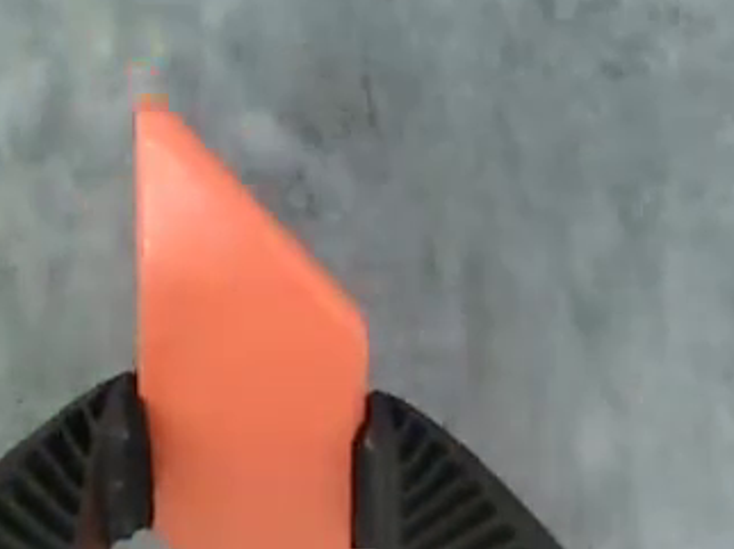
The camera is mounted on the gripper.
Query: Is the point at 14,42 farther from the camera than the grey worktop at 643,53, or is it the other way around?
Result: The grey worktop at 643,53.
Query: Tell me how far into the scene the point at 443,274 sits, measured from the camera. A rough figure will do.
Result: 17 cm.
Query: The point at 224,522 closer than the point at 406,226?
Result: Yes.
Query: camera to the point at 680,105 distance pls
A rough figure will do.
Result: 18 cm.
